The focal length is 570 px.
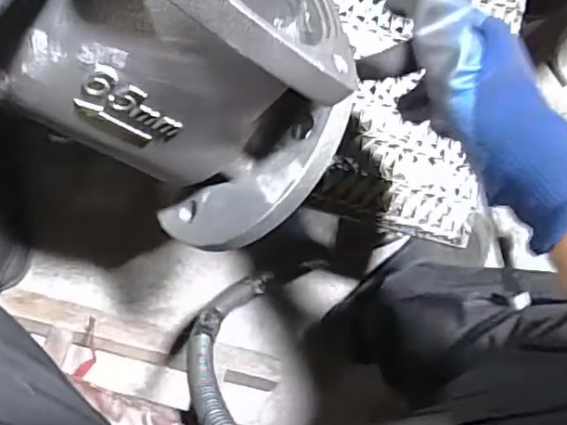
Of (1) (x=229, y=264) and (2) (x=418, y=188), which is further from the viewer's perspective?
(1) (x=229, y=264)

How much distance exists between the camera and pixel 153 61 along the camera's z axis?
0.801 ft

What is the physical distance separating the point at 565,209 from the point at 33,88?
252 millimetres

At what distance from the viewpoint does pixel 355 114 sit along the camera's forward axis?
0.49 meters

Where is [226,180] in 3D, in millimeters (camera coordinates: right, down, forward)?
(-36, -21, 358)

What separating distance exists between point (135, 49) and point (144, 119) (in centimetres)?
4.8

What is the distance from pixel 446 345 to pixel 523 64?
0.27m

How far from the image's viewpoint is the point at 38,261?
0.65 m

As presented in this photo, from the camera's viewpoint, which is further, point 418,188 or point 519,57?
point 418,188

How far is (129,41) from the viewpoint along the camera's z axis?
0.781 feet

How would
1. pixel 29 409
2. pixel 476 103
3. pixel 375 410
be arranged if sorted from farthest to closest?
pixel 375 410 → pixel 29 409 → pixel 476 103

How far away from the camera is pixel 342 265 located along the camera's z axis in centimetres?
70.6

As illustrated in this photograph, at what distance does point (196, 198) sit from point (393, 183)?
0.20 m

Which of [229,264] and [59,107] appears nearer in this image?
[59,107]

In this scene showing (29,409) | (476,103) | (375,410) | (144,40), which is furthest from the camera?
(375,410)

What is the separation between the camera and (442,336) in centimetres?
48.6

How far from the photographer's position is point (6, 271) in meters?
0.58

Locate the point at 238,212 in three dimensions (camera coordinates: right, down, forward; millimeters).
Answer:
(-27, -1, 342)

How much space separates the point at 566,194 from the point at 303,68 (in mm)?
130

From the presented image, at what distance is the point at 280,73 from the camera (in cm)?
24.2

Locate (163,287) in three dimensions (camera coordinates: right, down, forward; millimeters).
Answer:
(-139, 83, 671)

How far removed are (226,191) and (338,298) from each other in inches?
14.96

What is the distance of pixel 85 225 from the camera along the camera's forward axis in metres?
0.64
